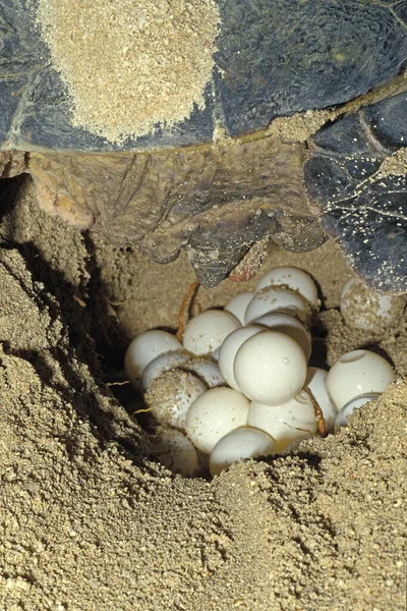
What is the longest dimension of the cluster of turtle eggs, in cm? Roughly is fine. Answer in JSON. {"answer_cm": 17}
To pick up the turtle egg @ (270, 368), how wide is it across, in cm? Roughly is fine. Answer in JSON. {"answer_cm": 4}
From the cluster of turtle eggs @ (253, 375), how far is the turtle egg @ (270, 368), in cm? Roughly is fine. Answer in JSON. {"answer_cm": 1}
